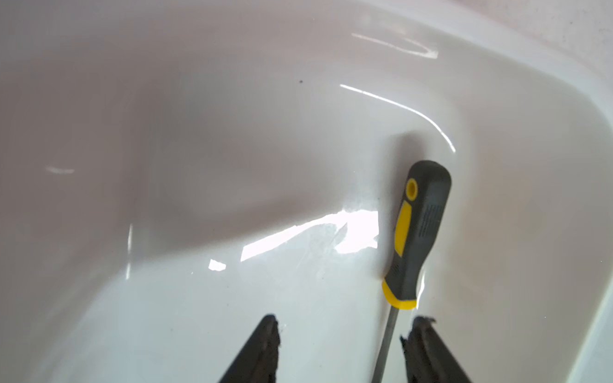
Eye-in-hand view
> Which one is farther, camera-wise: the spot at (256, 65) or the spot at (441, 233)?
the spot at (441, 233)
> Which one is farther, camera-wise: the spot at (371, 183) or the spot at (544, 191)?
the spot at (371, 183)
> Tell me the distance between the camera and the black-and-yellow handle seen at (417, 233).
approx. 4.8 inches
